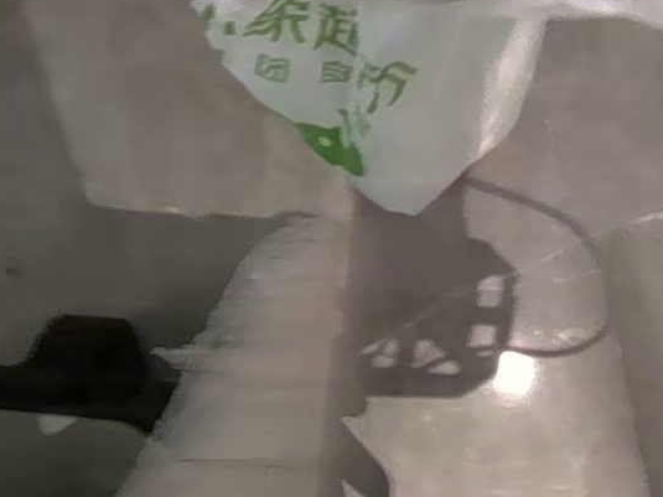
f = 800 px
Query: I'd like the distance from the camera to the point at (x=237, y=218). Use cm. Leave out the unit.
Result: 76.0
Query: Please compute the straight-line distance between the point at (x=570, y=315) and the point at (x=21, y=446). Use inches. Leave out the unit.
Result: 18.4
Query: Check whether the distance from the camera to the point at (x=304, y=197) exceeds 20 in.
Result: yes
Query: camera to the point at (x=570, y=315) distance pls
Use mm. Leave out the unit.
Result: 725
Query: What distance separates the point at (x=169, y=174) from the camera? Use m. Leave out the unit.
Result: 0.764
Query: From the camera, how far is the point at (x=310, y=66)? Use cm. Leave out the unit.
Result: 56.4
